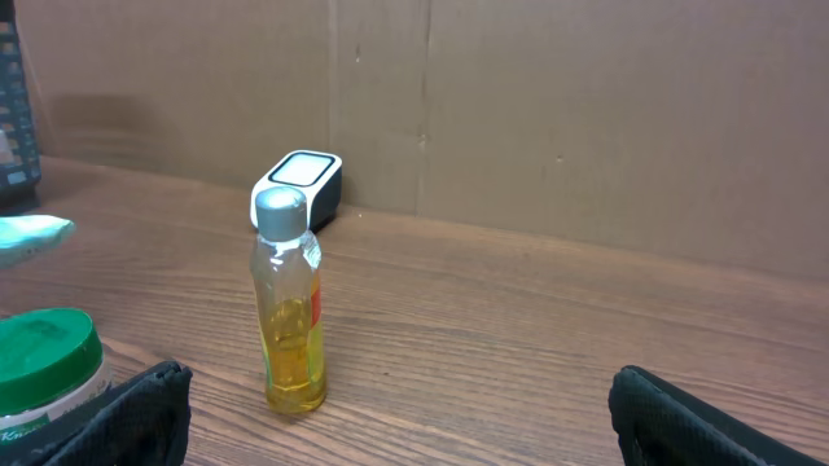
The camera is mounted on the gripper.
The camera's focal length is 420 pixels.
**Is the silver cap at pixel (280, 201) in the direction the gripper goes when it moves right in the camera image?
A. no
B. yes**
A

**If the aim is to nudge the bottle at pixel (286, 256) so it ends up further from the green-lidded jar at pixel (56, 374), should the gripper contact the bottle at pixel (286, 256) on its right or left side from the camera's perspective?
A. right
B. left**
B

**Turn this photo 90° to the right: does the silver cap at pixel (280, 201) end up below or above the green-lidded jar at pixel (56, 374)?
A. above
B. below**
B

